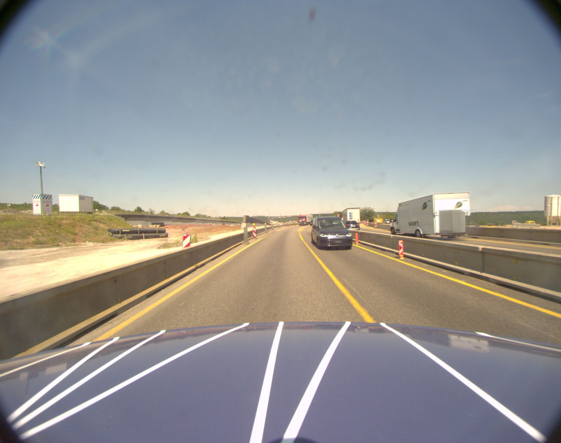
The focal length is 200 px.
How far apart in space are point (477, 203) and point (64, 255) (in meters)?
25.4

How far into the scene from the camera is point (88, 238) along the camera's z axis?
21807mm

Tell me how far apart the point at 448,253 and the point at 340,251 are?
5108mm

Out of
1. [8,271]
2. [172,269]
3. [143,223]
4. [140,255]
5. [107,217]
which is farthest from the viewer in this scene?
[143,223]

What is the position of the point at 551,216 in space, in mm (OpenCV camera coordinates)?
(67115, -1768, 48982)

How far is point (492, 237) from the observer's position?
1260cm

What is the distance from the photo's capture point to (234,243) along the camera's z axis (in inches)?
496

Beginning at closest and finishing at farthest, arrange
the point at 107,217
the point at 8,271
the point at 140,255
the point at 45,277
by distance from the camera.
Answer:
the point at 45,277, the point at 8,271, the point at 140,255, the point at 107,217

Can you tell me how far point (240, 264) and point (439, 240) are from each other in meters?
14.0

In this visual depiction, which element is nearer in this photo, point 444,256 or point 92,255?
point 444,256

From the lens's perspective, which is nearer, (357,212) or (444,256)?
(444,256)

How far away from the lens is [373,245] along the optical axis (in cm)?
1029

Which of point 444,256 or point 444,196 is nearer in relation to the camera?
point 444,256

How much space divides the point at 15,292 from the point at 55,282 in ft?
2.93

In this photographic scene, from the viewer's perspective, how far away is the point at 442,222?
11957 millimetres

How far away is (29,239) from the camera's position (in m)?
16.3

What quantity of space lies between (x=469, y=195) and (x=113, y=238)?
111ft

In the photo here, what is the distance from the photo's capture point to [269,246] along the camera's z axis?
43.9 feet

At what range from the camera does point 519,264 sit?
3881 millimetres

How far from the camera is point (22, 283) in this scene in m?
6.40

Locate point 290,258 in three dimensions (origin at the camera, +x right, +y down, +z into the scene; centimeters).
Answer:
(40, 157, 891)

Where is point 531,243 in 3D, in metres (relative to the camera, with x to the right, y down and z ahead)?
(13.19, 1.02, 10.40)

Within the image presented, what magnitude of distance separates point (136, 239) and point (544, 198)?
90088mm
